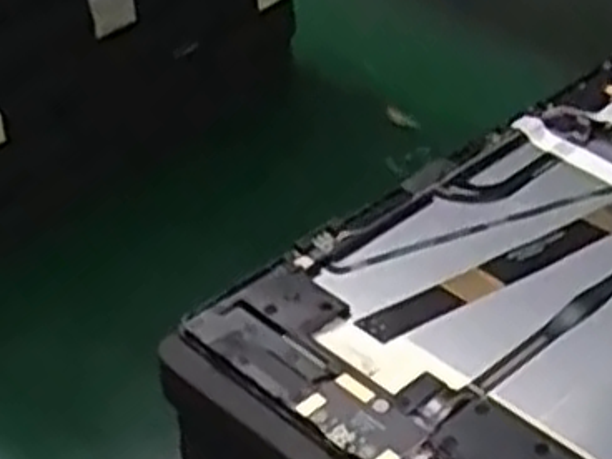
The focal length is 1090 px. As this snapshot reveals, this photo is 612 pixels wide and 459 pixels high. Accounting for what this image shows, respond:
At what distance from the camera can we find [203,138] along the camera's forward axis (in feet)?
1.887

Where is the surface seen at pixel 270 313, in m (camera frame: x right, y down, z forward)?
(-0.011, 0.027, 0.348)

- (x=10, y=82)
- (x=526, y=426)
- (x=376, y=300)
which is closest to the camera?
(x=526, y=426)

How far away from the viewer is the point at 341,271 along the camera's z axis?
37.1cm

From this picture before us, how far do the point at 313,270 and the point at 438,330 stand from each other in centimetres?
5.1

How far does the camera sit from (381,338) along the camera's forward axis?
34.2 cm

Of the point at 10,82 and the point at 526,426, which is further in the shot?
the point at 10,82

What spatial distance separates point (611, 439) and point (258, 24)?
0.354 m

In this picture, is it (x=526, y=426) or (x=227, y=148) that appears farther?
(x=227, y=148)

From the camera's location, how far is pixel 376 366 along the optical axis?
1.090 ft

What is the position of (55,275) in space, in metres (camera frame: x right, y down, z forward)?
(-0.121, 0.023, 0.536)

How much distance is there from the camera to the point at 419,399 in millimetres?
316

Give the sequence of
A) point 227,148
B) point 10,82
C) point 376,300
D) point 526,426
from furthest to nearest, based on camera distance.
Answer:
point 227,148 > point 10,82 > point 376,300 > point 526,426

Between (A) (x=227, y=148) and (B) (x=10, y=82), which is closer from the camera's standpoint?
(B) (x=10, y=82)

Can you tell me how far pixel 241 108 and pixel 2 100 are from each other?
13.2 cm

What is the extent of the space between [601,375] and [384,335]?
0.222 ft

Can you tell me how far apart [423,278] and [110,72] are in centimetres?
23.4

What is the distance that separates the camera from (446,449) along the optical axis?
29.7 centimetres

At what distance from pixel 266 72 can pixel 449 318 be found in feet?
0.917

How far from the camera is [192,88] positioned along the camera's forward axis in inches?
22.40

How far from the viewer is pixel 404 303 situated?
0.354 metres

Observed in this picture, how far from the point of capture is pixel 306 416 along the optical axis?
0.312 metres

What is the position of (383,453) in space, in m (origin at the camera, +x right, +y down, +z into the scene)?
(0.021, 0.062, 0.298)
